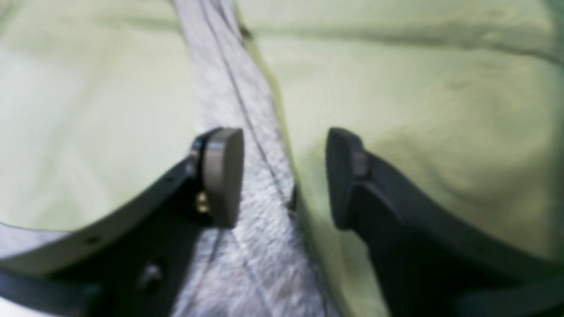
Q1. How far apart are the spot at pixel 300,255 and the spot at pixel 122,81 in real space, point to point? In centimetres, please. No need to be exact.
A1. It's about 21cm.

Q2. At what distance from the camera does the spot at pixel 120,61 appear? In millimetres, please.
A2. 224mm, roughly.

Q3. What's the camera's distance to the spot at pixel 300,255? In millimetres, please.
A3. I'd estimate 126mm.

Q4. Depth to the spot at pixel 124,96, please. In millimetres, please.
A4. About 209mm.

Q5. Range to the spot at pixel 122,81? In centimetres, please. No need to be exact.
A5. 22cm.

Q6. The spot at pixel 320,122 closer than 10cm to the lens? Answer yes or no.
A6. no

